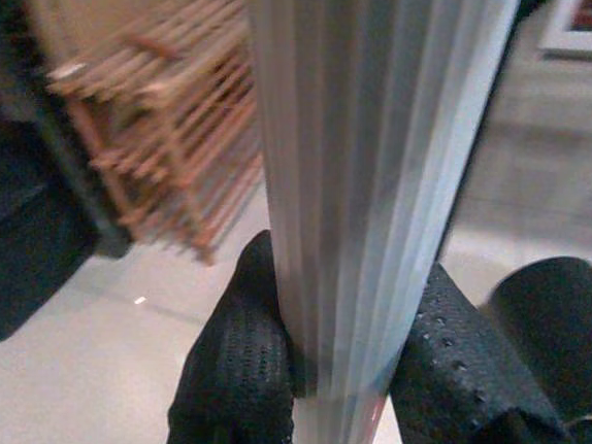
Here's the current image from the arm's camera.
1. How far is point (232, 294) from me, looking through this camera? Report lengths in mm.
70mm
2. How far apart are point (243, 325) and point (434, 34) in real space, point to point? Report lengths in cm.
4.6cm
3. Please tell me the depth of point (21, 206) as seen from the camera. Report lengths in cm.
83.0cm
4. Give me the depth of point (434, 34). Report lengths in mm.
43mm
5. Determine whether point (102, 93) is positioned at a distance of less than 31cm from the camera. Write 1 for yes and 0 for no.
0
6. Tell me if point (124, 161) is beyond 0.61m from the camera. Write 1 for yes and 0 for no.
1
